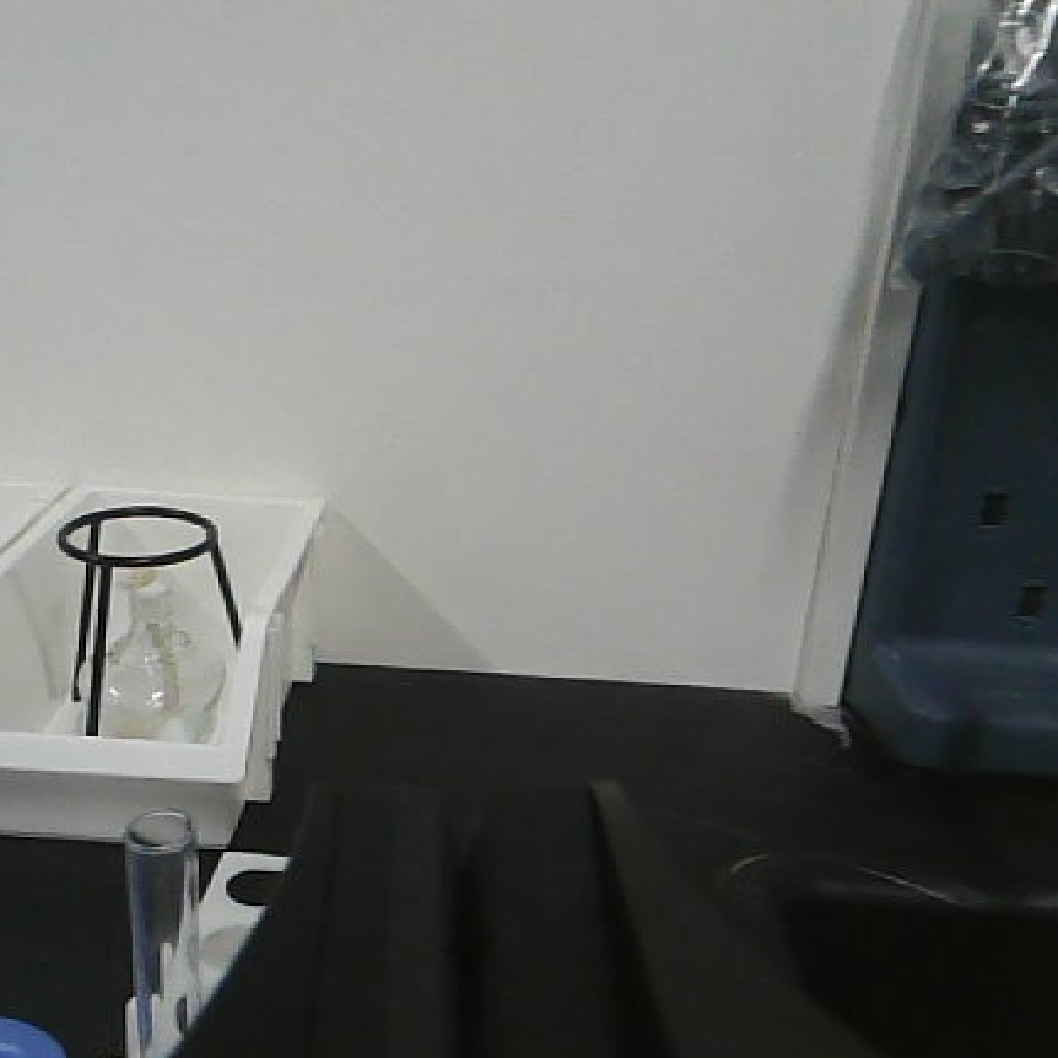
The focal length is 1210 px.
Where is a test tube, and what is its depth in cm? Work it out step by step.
Pixel: (160, 840)
Endpoints: (132, 944), (198, 941)
Apparent size = sqrt((198 - 132)^2 + (944 - 941)^2) = 66 px
Physical size ≈ 1.8 cm
Distance = focal length * physical size / apparent size = 1210 * 1.8 / 66 = 33.0 cm
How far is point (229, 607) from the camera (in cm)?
67.4
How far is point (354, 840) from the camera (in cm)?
10.1
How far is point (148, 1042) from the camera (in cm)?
34.7
